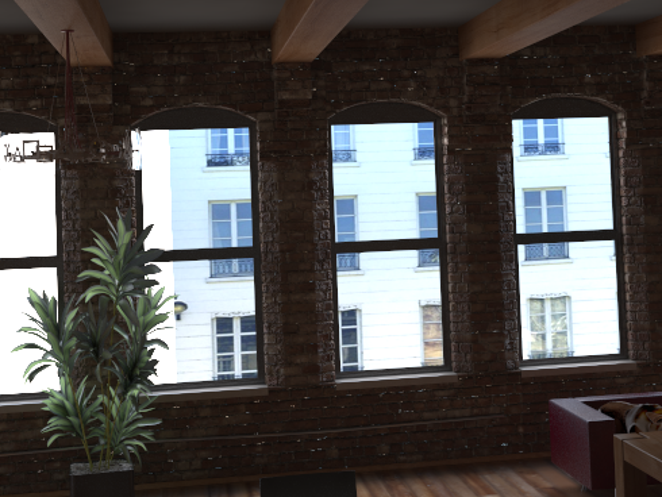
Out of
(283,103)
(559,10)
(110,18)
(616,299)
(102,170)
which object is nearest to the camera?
(559,10)

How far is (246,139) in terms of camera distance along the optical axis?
9.31 metres

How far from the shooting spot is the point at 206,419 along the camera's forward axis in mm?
9172

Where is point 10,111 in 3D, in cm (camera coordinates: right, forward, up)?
(-235, 889, 101)

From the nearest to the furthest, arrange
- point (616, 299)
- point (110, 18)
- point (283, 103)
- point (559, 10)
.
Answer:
point (559, 10) < point (110, 18) < point (283, 103) < point (616, 299)

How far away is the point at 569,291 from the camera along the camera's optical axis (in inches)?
380

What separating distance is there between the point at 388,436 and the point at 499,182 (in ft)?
7.03

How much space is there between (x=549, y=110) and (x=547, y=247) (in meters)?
1.11

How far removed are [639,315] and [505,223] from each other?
4.37ft

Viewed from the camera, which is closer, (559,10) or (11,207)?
(559,10)

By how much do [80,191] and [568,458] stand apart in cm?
401

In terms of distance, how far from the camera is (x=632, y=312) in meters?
9.61

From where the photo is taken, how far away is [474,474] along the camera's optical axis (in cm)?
903

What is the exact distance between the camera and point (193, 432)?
9164 mm

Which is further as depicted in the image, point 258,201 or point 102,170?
point 258,201

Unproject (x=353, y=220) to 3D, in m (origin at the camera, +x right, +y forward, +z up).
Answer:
(0.18, 9.44, 0.22)

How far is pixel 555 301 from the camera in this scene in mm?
9641

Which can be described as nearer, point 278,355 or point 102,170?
point 102,170

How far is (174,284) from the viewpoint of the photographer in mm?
9273

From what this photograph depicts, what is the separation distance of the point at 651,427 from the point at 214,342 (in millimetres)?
3348

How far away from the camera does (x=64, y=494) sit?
9.05 m

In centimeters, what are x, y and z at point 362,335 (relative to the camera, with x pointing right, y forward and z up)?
(25, 946, -68)

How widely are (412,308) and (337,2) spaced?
3843 mm
